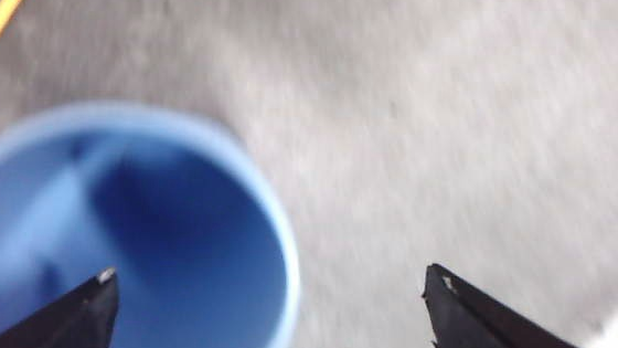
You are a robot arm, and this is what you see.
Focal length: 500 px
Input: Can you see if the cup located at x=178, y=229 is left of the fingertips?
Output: Yes.
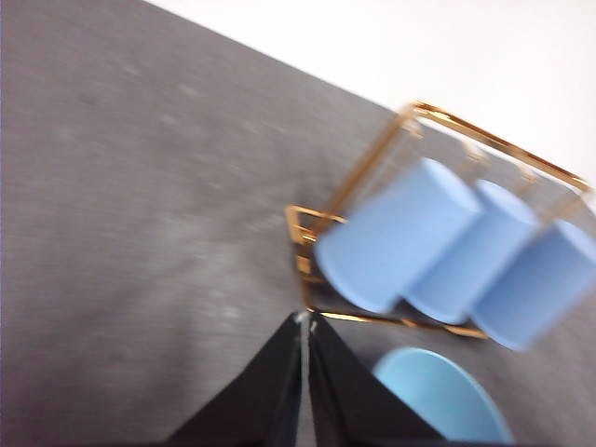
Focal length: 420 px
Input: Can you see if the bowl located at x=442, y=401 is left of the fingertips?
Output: No.
